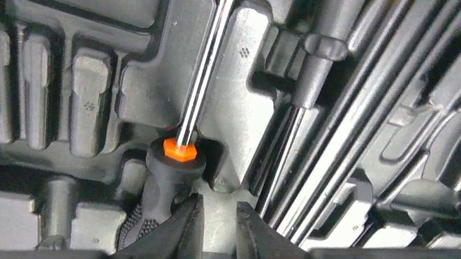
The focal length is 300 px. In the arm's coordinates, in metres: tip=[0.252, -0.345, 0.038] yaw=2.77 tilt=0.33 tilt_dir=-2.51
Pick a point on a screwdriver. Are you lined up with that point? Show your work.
Screwdriver: pixel (175, 163)
Going straight down, the gripper lands at: (217, 203)
Gap right in the image ≈ -0.018 m
Gap up in the image ≈ 0.033 m
Image right, in the arm's axes = (cos(yaw), sin(yaw)) = (cos(2.77), sin(2.77)) = (-0.932, 0.363)
Image up, in the arm's axes = (-sin(yaw), cos(yaw)) = (-0.363, -0.932)
Move = gap right × image right + gap up × image up = -0.018 × (-0.932, 0.363) + 0.033 × (-0.363, -0.932) = (0.005, -0.037) m
Target = tip + move = (0.252, -0.345) + (0.005, -0.037) = (0.257, -0.382) m
Distance to move = √(0.005² + (-0.037)²) = 0.037 m
Lined up (within 0.02 m)? 0.037 ≥ 0.02, so no
